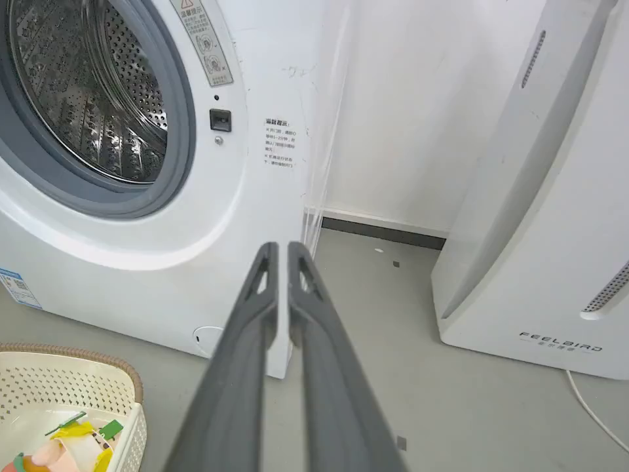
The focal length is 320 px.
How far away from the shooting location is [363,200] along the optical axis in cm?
94.0

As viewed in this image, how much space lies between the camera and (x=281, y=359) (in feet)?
1.75

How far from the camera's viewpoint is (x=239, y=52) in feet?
0.88

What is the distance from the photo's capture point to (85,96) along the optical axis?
64.1 cm

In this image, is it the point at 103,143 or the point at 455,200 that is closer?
the point at 103,143

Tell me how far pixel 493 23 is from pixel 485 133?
217 mm

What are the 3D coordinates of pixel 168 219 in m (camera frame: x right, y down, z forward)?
(-0.200, -0.022, 0.424)

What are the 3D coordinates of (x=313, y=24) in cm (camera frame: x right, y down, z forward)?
(-0.1, -16.5, 24.9)

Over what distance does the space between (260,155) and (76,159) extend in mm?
388

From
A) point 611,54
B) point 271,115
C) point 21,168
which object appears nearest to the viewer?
point 271,115

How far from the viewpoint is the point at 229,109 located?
0.32 m

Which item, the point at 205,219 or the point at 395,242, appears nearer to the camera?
the point at 205,219

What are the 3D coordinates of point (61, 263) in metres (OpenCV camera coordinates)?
(-0.428, 0.047, 0.497)

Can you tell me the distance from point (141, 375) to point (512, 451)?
665mm

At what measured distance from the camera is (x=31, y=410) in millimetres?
489

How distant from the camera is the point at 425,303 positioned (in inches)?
32.66

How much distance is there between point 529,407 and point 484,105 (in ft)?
2.01

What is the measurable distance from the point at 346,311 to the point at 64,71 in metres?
0.81

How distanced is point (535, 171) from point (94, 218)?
65.1 cm

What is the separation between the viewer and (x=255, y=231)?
0.38 m

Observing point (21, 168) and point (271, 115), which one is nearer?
point (271, 115)

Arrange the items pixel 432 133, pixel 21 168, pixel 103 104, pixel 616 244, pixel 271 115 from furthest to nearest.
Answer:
pixel 432 133
pixel 103 104
pixel 616 244
pixel 21 168
pixel 271 115

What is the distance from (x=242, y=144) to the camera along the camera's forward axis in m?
0.34
